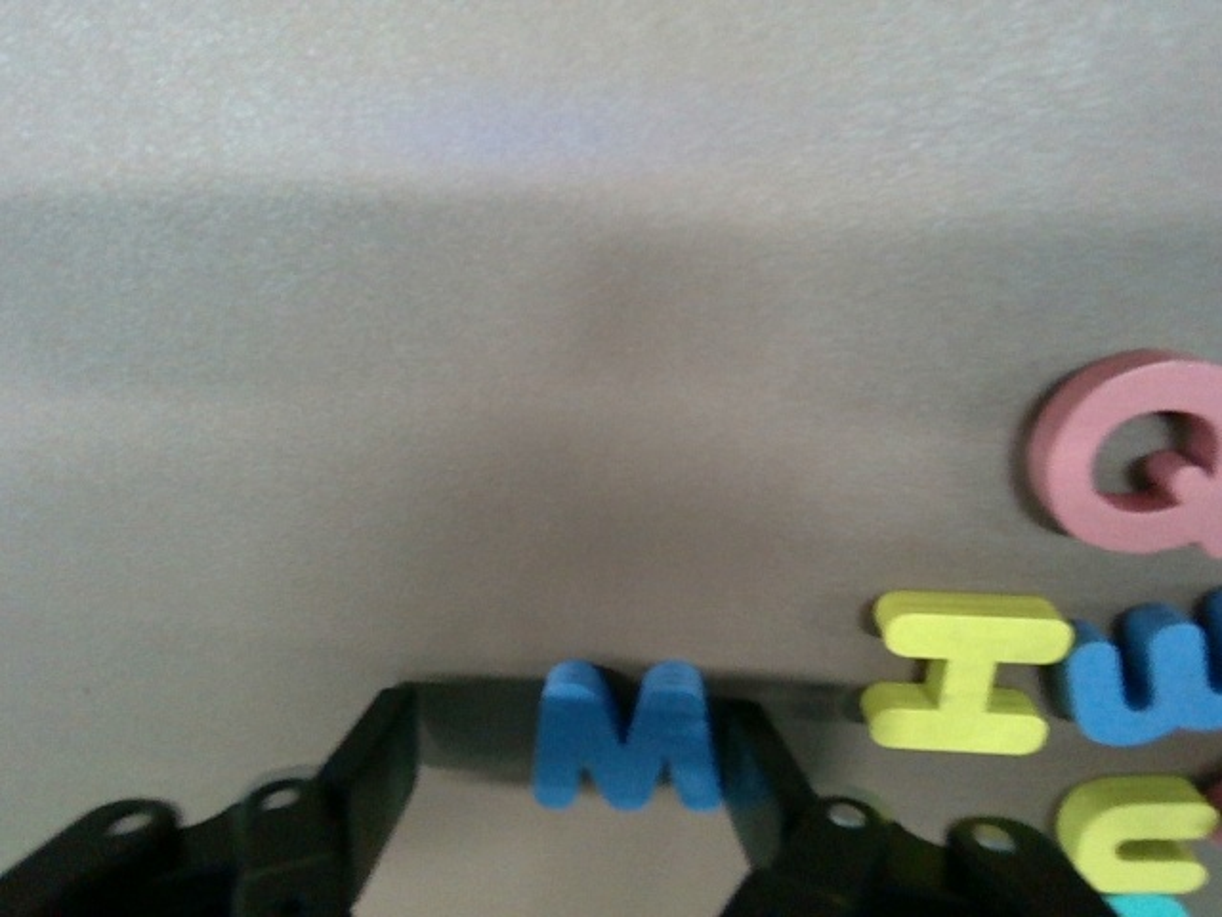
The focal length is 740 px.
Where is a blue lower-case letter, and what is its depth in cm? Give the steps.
Pixel: (583, 734)
Edge pixels: (537, 735), (711, 735)
Span in pixels = 711 - 537 = 174 px
Real span ≈ 3.3 cm
Distance from the camera = focal length × real span / span in pixels = 740 × 3.3 / 174 = 14.0 cm
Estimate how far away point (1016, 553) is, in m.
0.131
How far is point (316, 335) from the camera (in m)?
0.127
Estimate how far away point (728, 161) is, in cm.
11.2
